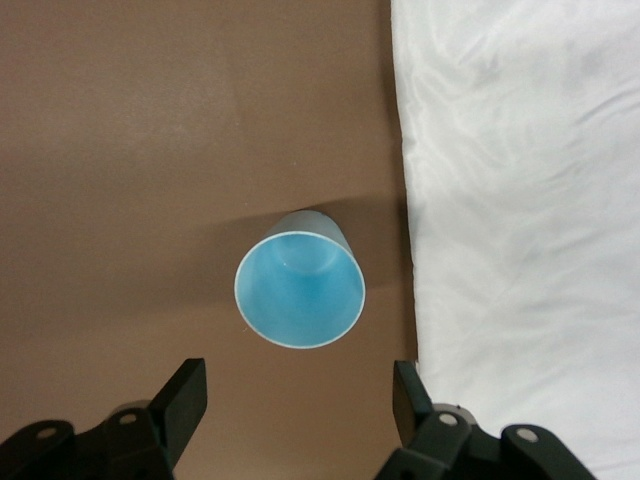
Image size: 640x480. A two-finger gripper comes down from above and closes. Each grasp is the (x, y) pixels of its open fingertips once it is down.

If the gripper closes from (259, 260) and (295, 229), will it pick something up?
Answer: No

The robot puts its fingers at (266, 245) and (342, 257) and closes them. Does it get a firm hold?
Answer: No

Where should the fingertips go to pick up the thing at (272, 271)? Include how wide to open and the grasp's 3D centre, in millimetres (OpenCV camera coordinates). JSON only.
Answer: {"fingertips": [[235, 261], [370, 282]], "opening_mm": 90, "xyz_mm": [-13, 18, 256]}

